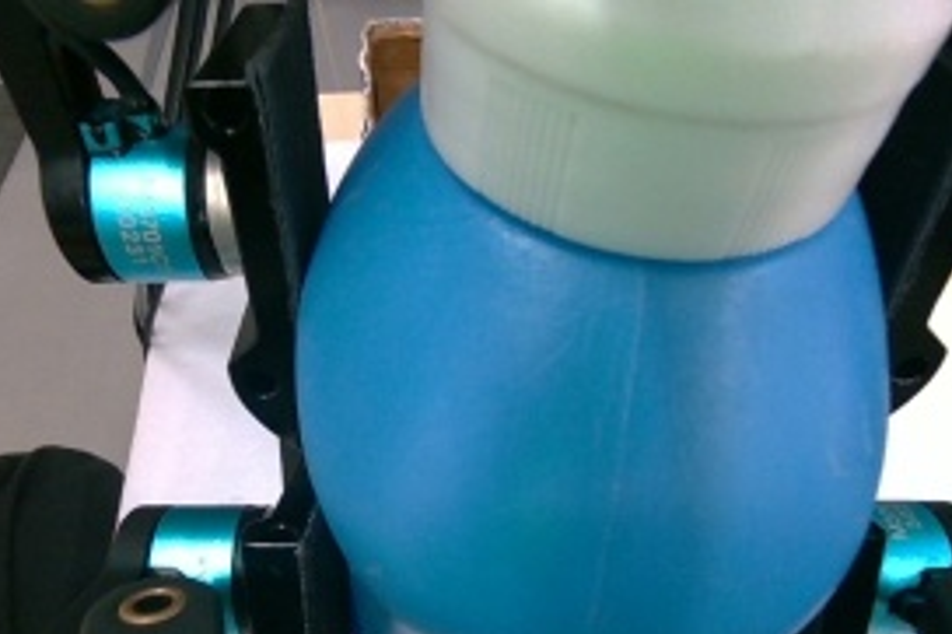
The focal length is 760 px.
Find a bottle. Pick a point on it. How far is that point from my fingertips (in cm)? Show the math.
Where the fingertips would meet: at (507, 463), depth ≈ 11.2 cm
Bottle: at (593, 320), depth ≈ 4.9 cm
Ahead = object depth - fingertip depth = 4.9 - 11.2 = -6.3 cm
Right of the fingertips ≈ 0.0 cm
Down from the fingertips ≈ -1.3 cm
Distance = √(ahead² + right² + down²) = √((-6.3)² + 0.0² + (-1.3)²) = 6.4 cm
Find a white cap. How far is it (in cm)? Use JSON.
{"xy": [666, 127], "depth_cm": 4.0}
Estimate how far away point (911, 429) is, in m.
0.438
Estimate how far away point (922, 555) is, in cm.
7.4
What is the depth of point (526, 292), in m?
0.049
